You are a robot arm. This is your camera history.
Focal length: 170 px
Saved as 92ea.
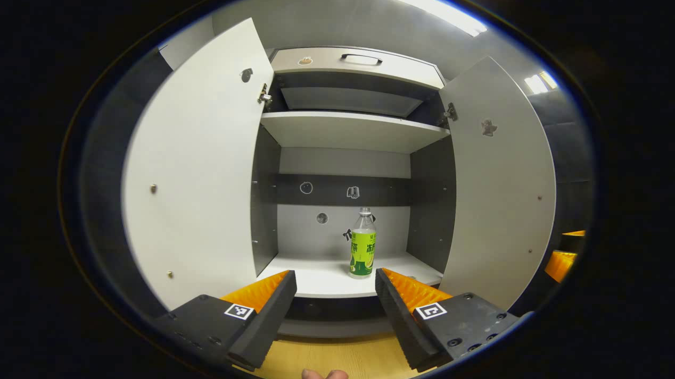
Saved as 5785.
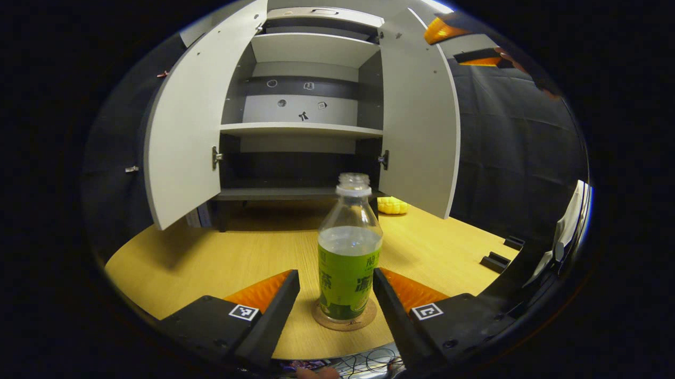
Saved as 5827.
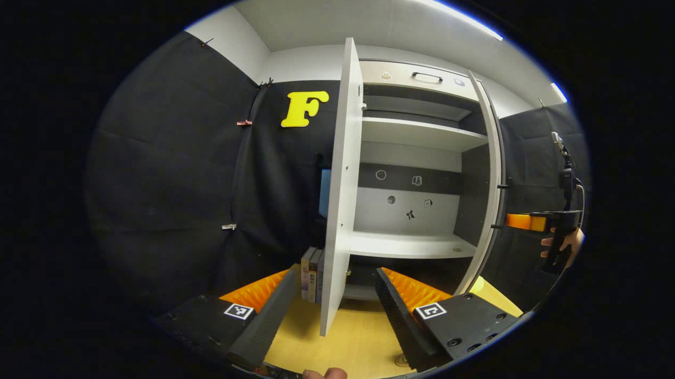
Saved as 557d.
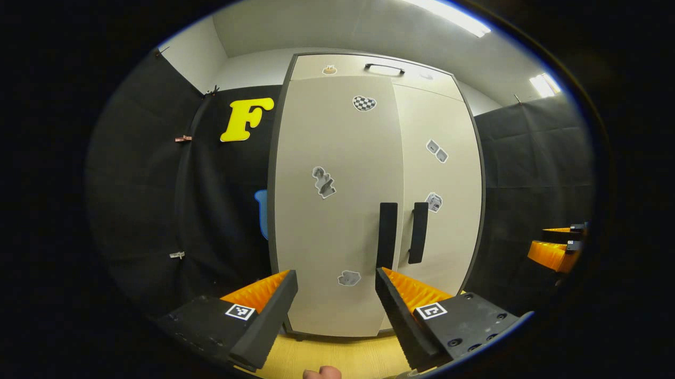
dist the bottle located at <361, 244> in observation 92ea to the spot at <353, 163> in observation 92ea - 351 mm
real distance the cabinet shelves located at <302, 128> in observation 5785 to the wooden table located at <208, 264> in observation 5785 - 452 mm
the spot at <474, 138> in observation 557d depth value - 347 mm
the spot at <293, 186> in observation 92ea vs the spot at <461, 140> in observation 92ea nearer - The spot at <461, 140> in observation 92ea
